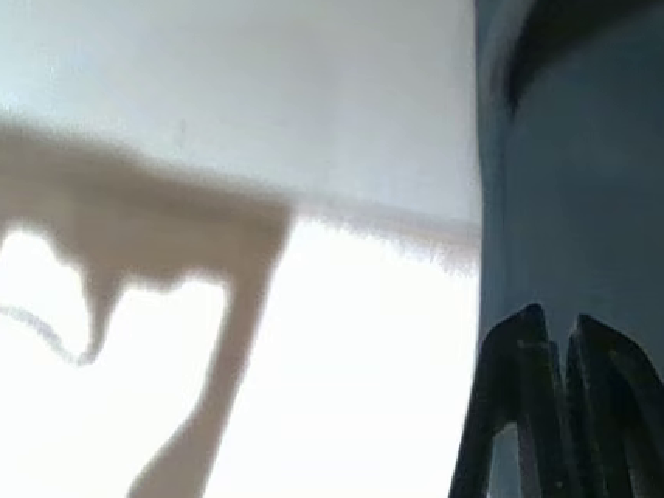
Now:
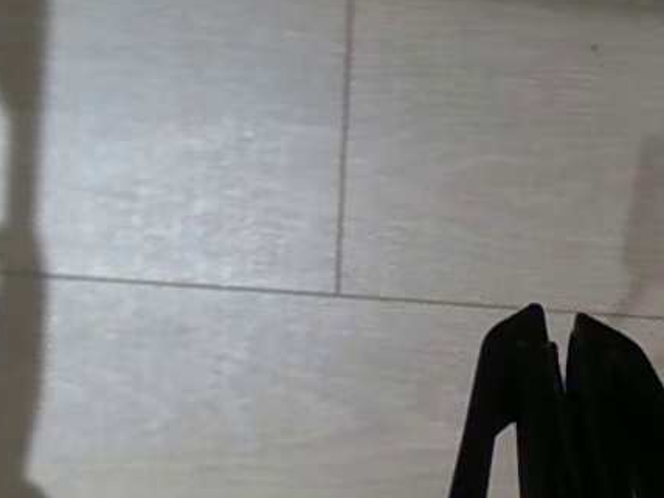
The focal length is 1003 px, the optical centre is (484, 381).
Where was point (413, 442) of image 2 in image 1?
out of view
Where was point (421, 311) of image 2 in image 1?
out of view
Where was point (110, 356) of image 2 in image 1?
out of view
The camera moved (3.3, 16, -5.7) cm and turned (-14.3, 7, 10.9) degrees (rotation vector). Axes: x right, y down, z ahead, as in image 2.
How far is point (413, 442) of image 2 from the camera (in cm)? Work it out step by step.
In image 1: out of view, so can't triangulate
Depth by eye: about 44.5 cm
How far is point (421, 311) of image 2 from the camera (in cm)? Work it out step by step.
In image 1: out of view, so can't triangulate
Depth by eye: about 43.0 cm
